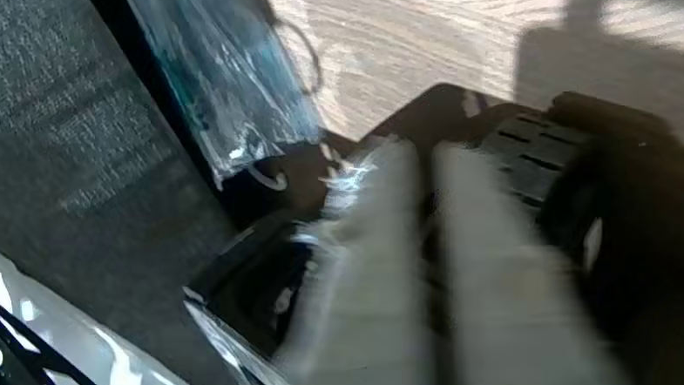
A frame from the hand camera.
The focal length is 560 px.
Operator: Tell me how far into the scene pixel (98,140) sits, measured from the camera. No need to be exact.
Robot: Looks like 60 centimeters.
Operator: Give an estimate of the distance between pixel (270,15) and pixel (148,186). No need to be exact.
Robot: Looks like 25 centimeters.
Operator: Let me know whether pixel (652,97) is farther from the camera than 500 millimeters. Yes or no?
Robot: no
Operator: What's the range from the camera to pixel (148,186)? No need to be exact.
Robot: Around 66 centimeters.
